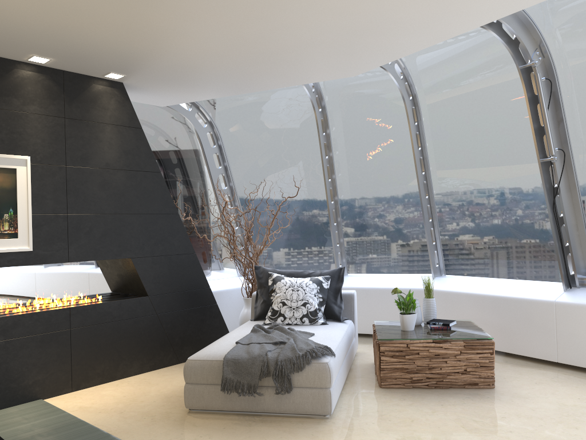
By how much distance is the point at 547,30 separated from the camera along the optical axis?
447 cm

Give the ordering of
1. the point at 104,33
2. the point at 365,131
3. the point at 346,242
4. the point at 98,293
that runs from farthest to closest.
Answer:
the point at 346,242, the point at 365,131, the point at 98,293, the point at 104,33

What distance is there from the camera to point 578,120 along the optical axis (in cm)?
463

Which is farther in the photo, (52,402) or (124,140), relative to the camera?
(124,140)

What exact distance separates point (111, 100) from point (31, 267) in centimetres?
174

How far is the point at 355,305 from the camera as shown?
5506 mm

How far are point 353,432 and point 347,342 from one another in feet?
4.14

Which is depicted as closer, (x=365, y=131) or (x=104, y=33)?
(x=104, y=33)

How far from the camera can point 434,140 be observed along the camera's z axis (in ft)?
19.5

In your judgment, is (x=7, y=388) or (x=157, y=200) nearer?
(x=7, y=388)

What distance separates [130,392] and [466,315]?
11.6 ft

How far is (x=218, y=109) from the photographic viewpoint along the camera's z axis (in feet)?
22.3

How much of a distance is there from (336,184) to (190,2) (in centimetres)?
366

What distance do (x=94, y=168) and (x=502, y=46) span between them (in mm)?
4029

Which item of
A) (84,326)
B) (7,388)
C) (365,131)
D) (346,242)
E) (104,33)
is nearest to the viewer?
(104,33)

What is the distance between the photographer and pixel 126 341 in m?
4.95

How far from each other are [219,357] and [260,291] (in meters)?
1.56

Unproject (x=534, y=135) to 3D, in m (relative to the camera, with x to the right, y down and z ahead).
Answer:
(2.22, -0.77, 4.66)

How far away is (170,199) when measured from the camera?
540 centimetres

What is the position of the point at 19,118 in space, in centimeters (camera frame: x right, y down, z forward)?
(-232, -86, 430)

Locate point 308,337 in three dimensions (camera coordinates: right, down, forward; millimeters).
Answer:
(135, 1005, 4357)

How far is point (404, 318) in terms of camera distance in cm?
464

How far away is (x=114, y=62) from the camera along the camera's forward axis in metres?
4.43
